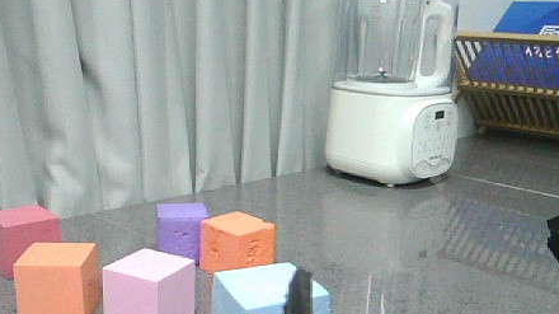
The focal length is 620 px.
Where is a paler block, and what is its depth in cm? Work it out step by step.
Location: (149, 287)
Endpoints: (103, 296), (193, 296)
Apparent size = 193 - 103 = 90 px
Actual size: about 8.1 cm
Distance from the camera = focal length * actual size / apparent size = 620 * 8.1 / 90 = 55.8 cm
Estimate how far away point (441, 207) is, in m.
1.010
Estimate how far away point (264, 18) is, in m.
1.039
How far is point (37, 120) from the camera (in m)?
0.841
